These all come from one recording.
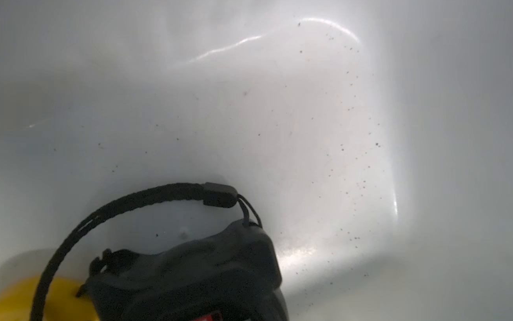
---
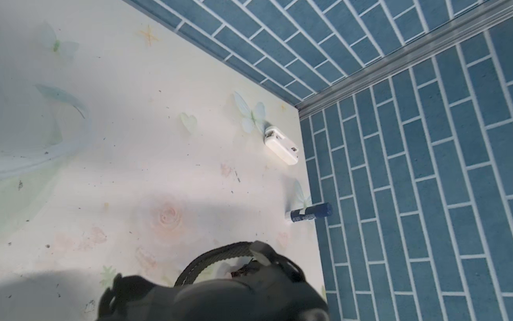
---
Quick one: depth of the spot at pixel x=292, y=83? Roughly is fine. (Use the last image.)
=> Around 727 mm.
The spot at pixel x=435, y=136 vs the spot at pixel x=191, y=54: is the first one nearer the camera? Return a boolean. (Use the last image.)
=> false
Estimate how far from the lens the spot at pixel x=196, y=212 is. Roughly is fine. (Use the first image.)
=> 118 mm.
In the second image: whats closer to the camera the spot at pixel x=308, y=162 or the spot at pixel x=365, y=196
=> The spot at pixel x=365, y=196 is closer.
